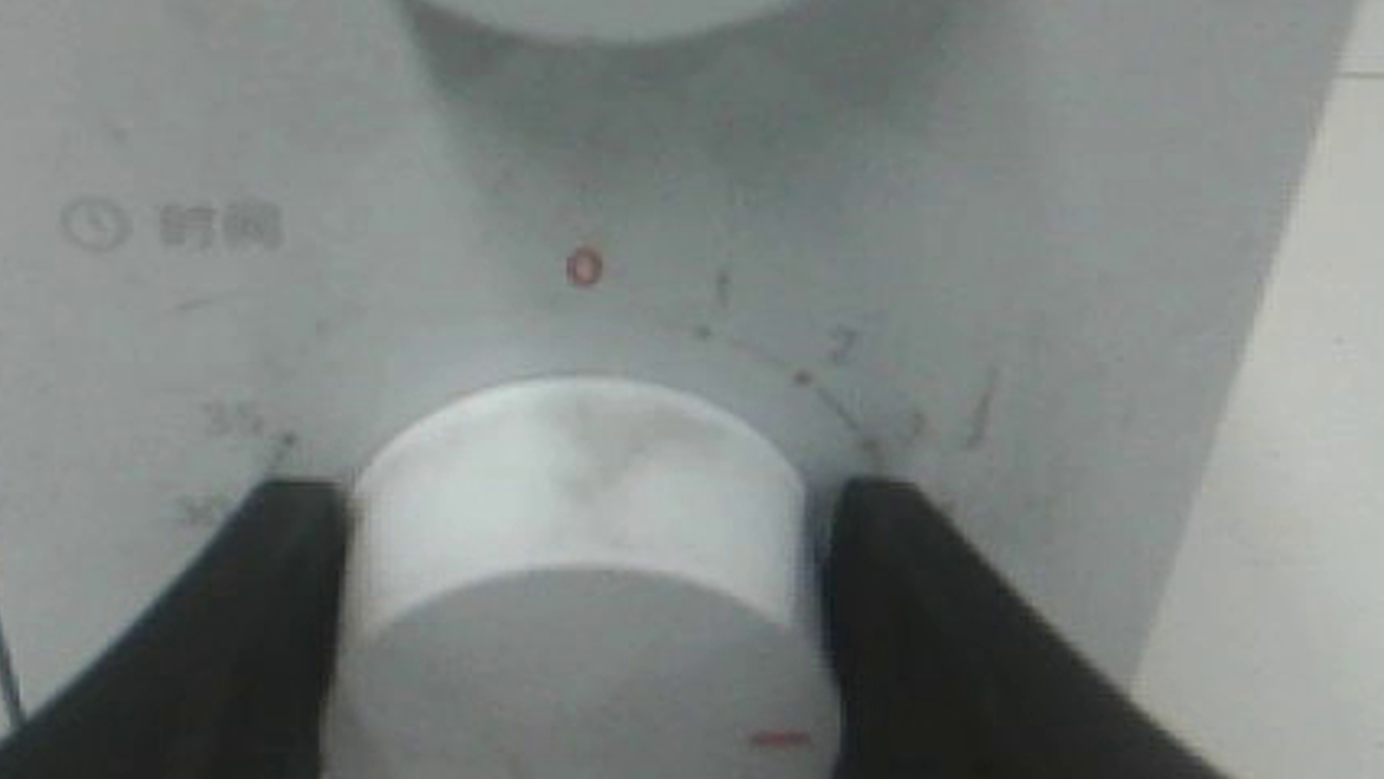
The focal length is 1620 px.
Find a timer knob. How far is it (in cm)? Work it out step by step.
Location: (578, 702)
Opposite edges: (340, 638), (822, 638)
Size in the image = 822 - 340 = 482 px
Physical size ≈ 3.2 cm
Distance from the camera = focal length · physical size / size in the image = 1620 · 3.2 / 482 = 10.8 cm
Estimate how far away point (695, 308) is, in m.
0.110
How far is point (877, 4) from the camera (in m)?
0.097
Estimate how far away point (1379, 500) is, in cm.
27.8
